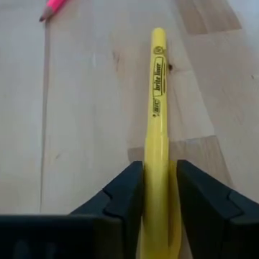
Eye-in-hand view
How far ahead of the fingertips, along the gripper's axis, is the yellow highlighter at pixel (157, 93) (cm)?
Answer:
About 2.7 centimeters
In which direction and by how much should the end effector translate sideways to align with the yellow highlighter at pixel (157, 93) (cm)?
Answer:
Left 0.1 centimeters
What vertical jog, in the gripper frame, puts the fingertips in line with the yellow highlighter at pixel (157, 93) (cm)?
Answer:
Up 3.2 centimeters
